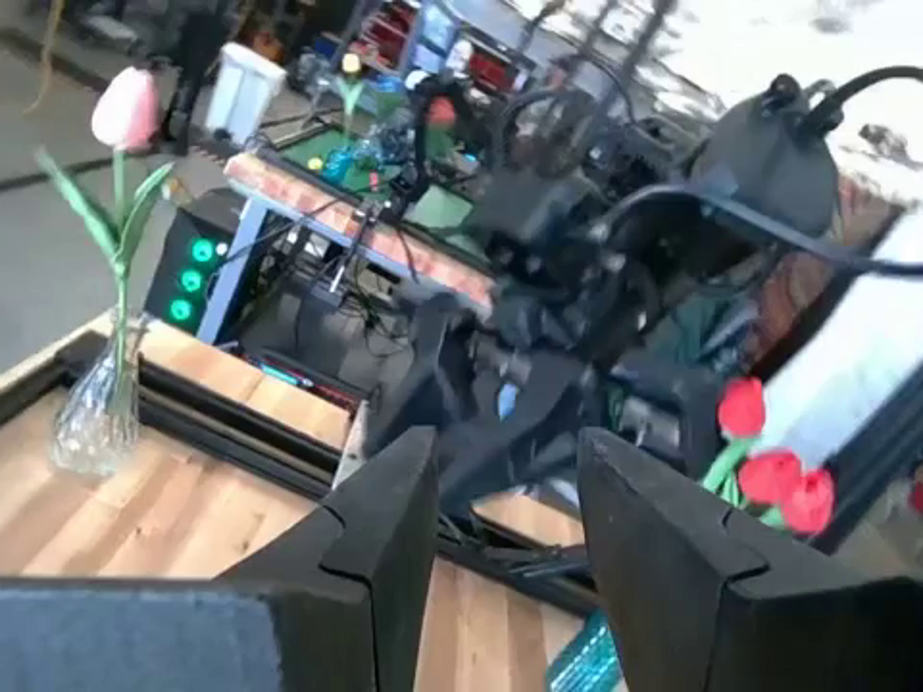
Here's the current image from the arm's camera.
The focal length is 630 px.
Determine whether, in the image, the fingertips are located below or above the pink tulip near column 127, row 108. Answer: below
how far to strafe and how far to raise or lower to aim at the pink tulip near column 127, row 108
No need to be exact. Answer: left 221 millimetres and up 67 millimetres
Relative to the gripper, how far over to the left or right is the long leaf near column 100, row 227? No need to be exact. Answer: left 254 millimetres
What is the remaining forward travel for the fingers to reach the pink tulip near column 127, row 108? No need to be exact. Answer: 325 millimetres
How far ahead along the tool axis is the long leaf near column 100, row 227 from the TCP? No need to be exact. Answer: 326 millimetres
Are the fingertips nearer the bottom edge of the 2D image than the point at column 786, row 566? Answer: no
